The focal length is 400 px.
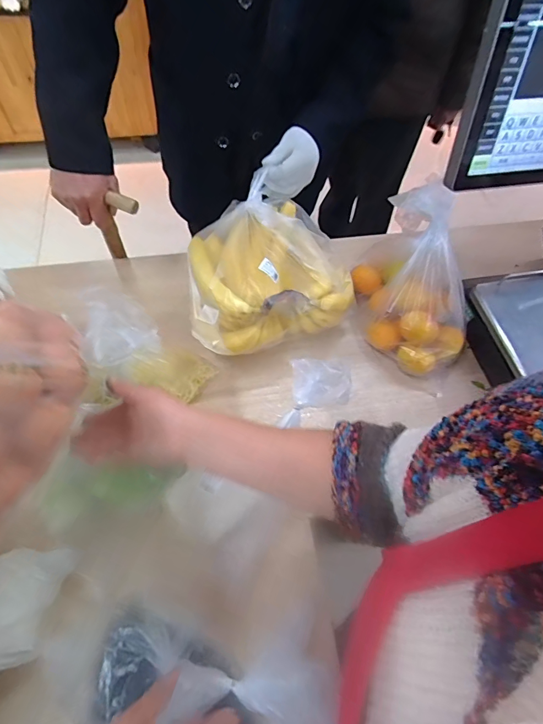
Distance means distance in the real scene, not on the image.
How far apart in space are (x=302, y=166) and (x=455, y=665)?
74.1 centimetres

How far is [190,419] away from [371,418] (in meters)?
0.41

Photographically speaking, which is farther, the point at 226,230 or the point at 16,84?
the point at 16,84

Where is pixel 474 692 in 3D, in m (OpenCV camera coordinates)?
(0.104, 0.169, 0.202)

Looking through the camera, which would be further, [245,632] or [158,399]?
[245,632]

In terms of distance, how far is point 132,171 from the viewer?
6.679ft

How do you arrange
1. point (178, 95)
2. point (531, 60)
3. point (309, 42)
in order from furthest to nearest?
point (309, 42)
point (178, 95)
point (531, 60)

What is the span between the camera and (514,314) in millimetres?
734

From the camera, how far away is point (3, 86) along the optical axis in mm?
2012

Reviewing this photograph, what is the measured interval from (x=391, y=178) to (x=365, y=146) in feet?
0.64

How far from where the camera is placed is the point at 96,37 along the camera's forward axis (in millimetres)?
658

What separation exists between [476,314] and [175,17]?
74.3 centimetres

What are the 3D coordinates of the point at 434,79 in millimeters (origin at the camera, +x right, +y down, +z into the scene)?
(474, -824, 1156)

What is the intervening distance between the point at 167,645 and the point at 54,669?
5.48 inches

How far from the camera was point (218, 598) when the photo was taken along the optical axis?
568 mm

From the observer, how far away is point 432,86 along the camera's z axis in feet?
3.85

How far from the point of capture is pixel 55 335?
37.4cm

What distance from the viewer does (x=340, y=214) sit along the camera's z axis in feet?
6.29

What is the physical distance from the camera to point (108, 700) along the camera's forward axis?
42.3 cm

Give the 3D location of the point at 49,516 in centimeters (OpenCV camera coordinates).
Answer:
(-29.5, 20.5, 52.7)

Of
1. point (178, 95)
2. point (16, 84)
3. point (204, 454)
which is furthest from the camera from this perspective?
point (16, 84)

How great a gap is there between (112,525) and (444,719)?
470 mm

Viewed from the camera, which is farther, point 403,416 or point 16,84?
point 16,84
